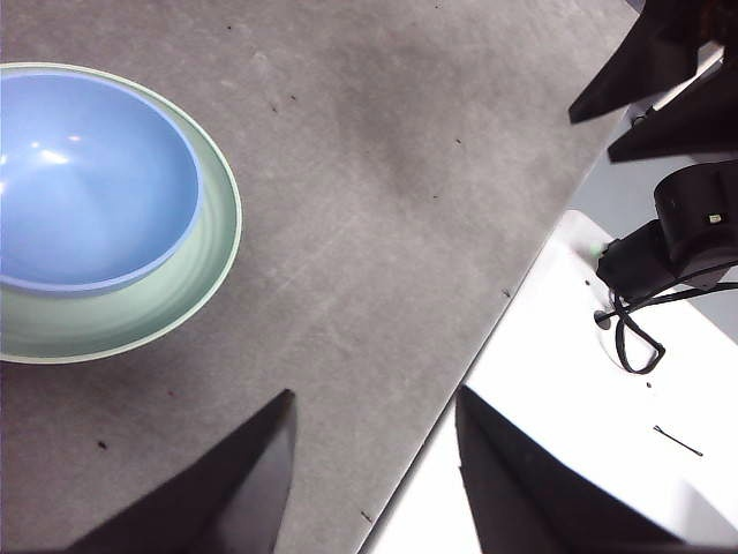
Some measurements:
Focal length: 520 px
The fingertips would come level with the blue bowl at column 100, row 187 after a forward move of 0.222 m.
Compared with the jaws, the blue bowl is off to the left.
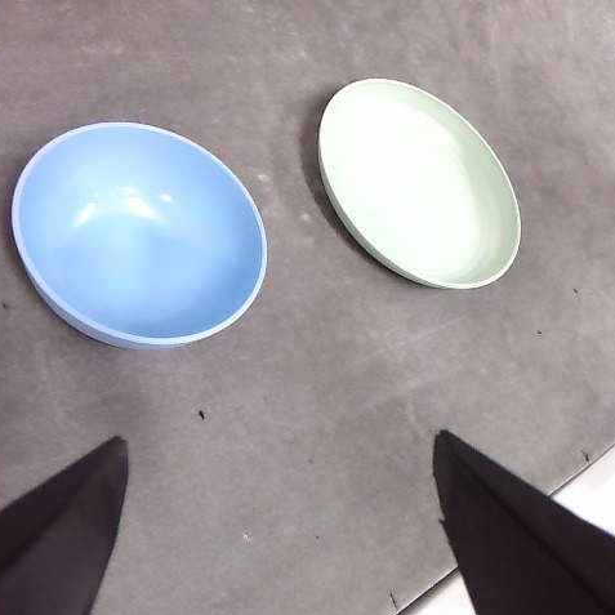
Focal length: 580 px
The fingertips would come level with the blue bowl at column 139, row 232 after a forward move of 0.252 m.
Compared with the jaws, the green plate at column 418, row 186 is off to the right.
